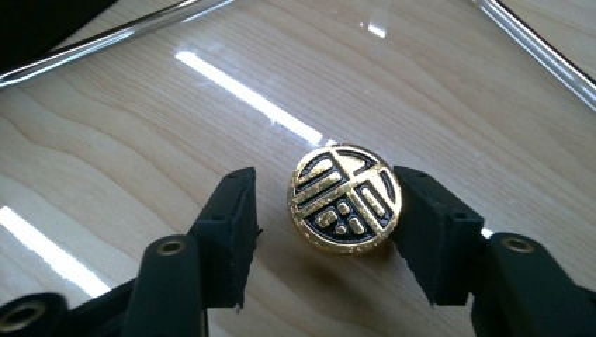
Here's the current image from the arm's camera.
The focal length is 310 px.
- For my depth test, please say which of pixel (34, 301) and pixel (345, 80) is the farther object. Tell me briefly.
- Pixel (345, 80) is the more distant one.
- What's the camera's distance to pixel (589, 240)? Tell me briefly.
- About 112mm.
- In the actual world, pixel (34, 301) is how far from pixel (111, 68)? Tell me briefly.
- I'd say 118mm.
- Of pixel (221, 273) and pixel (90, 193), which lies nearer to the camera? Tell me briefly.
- Pixel (221, 273) is closer.
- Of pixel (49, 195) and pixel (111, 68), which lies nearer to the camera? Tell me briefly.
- The nearer one is pixel (49, 195).
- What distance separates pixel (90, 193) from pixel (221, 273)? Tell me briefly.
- About 81mm, straight-line.
